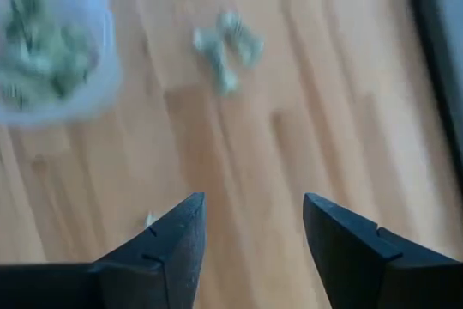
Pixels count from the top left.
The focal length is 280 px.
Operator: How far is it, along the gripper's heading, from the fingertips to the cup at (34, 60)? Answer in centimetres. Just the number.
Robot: 15.3
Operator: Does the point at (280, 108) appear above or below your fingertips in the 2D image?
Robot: above
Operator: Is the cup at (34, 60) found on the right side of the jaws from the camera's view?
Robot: no
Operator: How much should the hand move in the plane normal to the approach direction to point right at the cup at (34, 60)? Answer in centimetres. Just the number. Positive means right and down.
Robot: [-18.1, -4.9]
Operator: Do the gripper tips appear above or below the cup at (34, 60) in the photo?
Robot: below
